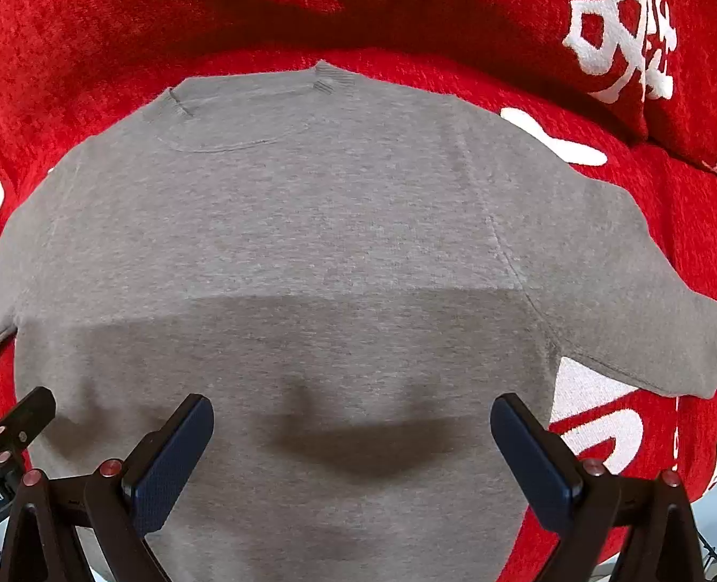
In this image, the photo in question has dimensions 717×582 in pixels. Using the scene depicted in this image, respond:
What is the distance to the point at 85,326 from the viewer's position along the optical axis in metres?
0.17

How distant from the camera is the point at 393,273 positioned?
0.599 feet

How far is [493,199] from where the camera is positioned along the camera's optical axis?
19.9 centimetres

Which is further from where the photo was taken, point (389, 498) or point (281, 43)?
point (281, 43)

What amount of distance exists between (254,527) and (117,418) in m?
0.11

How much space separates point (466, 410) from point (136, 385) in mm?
195

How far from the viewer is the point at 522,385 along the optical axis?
0.17 m

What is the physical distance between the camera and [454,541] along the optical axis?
0.491ft

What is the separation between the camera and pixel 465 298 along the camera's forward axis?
181 mm

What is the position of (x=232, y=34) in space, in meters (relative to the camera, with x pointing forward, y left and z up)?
(0.198, 0.103, 0.215)

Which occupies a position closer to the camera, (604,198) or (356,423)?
(356,423)

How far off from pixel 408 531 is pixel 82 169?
0.38 m

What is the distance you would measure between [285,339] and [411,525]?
12.8 centimetres

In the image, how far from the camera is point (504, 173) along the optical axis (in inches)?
8.07

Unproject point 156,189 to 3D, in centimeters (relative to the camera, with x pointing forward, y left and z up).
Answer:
(20.0, 14.6, 7.6)

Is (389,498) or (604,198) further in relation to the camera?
(604,198)

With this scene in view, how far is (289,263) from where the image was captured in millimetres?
182

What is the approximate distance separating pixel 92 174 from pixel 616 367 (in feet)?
1.46

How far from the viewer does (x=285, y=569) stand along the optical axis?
140 mm

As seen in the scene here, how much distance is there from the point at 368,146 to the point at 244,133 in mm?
92

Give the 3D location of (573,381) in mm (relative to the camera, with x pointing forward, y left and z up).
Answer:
(176, -141, -58)
